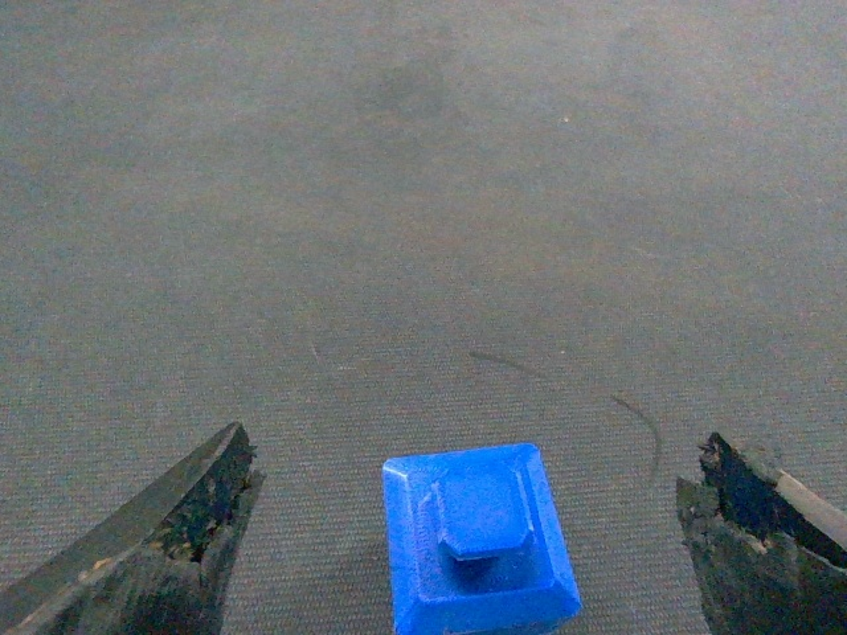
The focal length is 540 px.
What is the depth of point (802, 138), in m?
0.431
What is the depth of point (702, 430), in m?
0.246
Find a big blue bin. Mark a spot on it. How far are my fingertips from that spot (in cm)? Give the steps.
Where the fingertips would meet: at (481, 451), depth: about 10.0 cm
Big blue bin: at (478, 552), depth: about 12.0 cm
Forward = object depth - fingertip depth = 12.0 - 10.0 = 2.0 cm
Right of the fingertips: about 0.1 cm
Down from the fingertips: about 2.7 cm
Straight-line distance = sqrt(forward^2 + right^2 + down^2) = sqrt(2.0^2 + 0.1^2 + 2.7^2) = 3.4 cm
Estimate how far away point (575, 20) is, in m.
0.594
